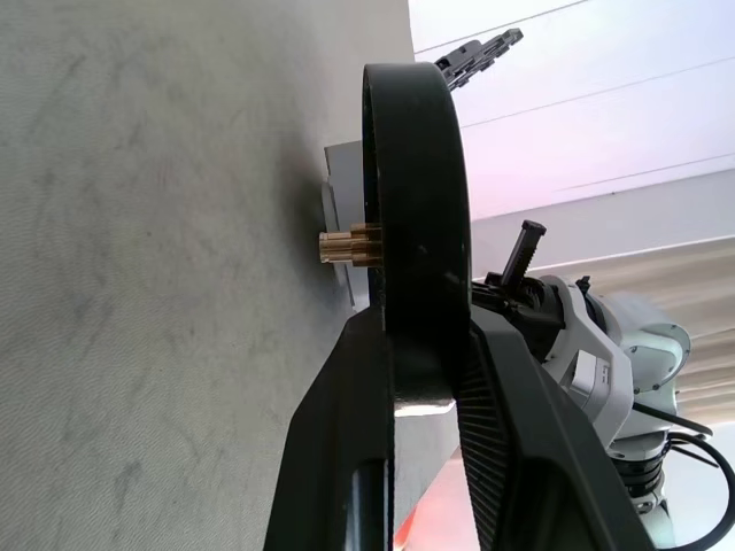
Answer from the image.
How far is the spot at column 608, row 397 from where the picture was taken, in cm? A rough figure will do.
19 cm

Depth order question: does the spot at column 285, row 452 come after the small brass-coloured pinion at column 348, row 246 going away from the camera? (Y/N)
N

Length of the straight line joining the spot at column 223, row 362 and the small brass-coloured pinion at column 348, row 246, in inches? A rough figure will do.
2 in

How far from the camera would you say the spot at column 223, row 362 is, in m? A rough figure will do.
0.13 m

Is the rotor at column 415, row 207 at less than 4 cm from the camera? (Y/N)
N

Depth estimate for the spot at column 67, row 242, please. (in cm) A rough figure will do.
9 cm

